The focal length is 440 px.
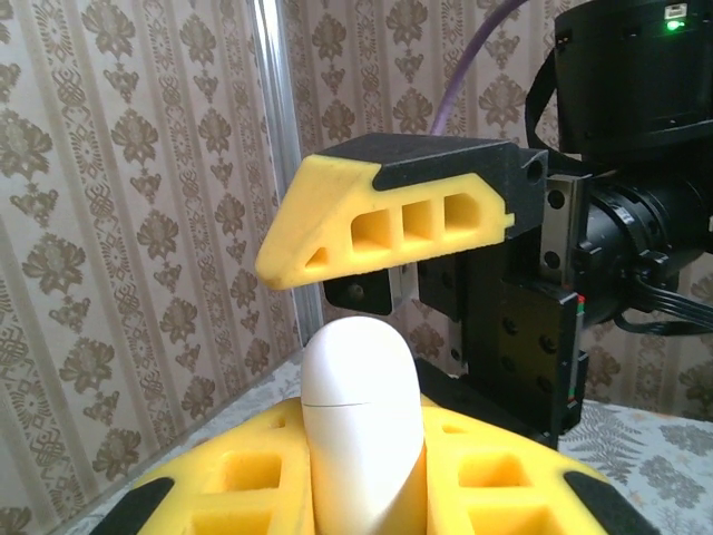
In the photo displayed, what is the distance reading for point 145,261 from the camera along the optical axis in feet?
2.005

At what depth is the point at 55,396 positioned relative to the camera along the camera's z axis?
519mm

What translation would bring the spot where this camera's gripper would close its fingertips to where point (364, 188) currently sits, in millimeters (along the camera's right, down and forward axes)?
(-1, -52, 4)

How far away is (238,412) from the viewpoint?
0.690 metres

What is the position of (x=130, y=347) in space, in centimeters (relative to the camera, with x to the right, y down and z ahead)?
(-32.0, 11.0, 60.1)

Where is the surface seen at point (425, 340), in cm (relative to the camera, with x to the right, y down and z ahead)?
(12.2, 13.6, 81.8)

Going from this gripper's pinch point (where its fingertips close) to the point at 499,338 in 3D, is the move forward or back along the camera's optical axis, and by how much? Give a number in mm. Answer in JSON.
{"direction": "forward", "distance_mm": 61}

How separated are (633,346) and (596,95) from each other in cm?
59.0

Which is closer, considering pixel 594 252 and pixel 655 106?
pixel 594 252

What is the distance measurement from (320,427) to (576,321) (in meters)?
0.095

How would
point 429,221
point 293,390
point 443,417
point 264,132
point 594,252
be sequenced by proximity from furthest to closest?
point 264,132, point 293,390, point 594,252, point 429,221, point 443,417

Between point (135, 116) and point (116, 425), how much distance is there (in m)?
0.421

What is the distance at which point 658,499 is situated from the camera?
18.02 inches

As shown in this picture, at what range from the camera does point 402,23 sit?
0.663m

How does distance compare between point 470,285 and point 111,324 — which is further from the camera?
point 111,324

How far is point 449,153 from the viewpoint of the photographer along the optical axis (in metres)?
0.100

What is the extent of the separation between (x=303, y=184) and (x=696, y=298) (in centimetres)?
66.3

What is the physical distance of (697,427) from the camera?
0.553 meters

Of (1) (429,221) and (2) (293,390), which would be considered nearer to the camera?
(1) (429,221)

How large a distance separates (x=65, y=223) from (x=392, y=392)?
0.577 meters

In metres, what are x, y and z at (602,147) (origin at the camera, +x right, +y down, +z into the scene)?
(0.097, -0.048, 0.173)

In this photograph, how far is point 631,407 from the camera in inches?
26.14

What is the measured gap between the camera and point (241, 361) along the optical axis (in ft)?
2.581

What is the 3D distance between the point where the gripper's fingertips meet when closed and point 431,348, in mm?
744

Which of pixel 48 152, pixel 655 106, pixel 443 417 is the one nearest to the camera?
pixel 443 417

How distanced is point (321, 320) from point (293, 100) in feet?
1.452

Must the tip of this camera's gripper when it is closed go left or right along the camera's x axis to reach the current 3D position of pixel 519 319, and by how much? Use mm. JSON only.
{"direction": "right", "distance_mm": 51}
